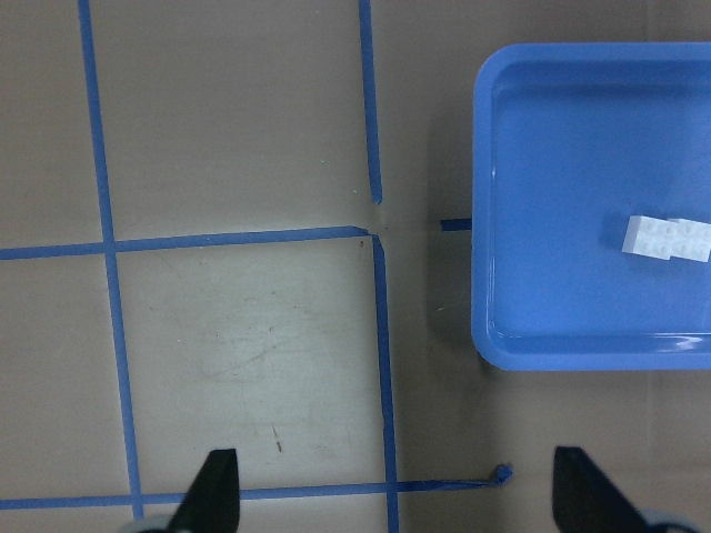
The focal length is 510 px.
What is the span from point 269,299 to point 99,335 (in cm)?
16.1

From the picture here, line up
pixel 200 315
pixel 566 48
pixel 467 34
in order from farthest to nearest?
pixel 200 315, pixel 467 34, pixel 566 48

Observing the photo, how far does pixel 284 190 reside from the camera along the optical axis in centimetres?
45.5

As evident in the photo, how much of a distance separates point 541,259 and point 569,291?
1.51 inches

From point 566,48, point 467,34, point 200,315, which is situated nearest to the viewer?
point 566,48

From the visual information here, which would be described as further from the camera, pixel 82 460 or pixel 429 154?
pixel 82 460

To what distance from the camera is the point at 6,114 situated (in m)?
0.45

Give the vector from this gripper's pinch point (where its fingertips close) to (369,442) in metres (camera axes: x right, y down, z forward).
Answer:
(-0.003, 0.105, 0.316)

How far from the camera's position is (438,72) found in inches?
17.40

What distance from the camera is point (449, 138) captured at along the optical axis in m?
0.45

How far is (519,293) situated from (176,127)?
1.106 feet

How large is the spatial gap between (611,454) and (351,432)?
0.788 ft

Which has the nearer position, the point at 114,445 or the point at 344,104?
the point at 344,104

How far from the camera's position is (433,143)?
0.45 metres

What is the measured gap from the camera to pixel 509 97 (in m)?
0.44

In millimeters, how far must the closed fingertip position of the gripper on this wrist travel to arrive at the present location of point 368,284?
304

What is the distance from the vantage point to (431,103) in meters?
0.45

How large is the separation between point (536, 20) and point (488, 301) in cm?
24.2

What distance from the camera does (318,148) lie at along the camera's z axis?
0.45m

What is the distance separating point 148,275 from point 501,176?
32.7 cm

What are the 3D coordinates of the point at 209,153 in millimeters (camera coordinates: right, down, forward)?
(-133, -99, 453)

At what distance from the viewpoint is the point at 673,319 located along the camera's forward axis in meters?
0.46

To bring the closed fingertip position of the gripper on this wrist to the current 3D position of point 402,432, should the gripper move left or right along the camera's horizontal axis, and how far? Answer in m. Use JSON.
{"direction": "right", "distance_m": 0.027}

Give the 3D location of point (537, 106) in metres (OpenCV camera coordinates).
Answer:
(0.151, -0.137, 0.440)

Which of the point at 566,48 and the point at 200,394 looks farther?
the point at 200,394

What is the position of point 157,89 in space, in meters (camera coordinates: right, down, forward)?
(-0.178, -0.154, 0.449)

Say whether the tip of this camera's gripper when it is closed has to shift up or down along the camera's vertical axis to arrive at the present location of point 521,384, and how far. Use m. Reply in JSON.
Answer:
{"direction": "down", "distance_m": 0.050}
